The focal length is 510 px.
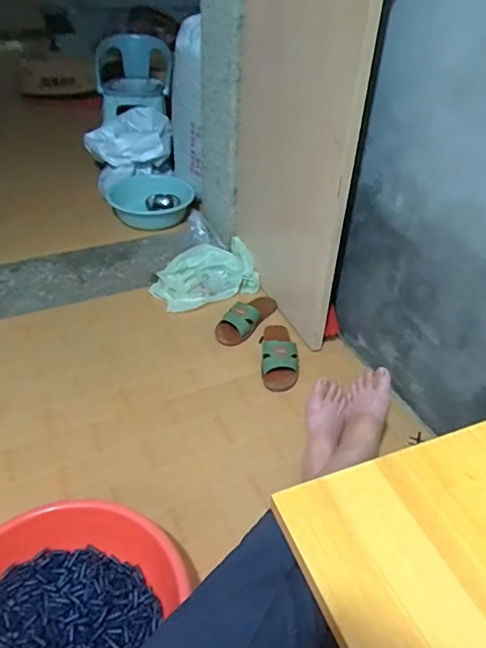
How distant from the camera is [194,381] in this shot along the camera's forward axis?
1.197 m

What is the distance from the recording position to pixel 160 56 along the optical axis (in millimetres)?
2340

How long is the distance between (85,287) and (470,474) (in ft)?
4.023

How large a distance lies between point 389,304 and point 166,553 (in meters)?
0.690

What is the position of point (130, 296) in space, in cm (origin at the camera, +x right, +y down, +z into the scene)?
(-30.8, -7.6, 138.8)

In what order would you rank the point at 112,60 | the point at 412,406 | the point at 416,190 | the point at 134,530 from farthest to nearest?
the point at 112,60, the point at 412,406, the point at 416,190, the point at 134,530

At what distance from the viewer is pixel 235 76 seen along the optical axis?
1.288 meters

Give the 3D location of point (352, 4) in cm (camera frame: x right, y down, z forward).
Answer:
(18.1, -52.7, 83.9)

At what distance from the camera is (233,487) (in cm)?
95.5

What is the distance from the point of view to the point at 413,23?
87.6 cm

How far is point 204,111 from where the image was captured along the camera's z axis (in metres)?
1.494

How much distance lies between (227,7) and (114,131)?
777mm

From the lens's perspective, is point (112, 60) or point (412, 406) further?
point (112, 60)

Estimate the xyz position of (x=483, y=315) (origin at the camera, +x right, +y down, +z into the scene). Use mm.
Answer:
(429, -15, 906)

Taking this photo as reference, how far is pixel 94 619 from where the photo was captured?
2.444ft

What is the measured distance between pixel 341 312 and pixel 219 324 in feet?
1.036

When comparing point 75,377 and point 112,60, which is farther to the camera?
point 112,60

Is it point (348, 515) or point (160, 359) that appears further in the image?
point (160, 359)

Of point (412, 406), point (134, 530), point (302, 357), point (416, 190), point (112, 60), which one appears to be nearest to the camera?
point (134, 530)

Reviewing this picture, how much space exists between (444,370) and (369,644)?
779mm

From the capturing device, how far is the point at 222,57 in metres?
1.335

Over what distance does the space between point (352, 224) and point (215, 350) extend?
1.472ft

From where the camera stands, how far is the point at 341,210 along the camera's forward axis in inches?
40.61
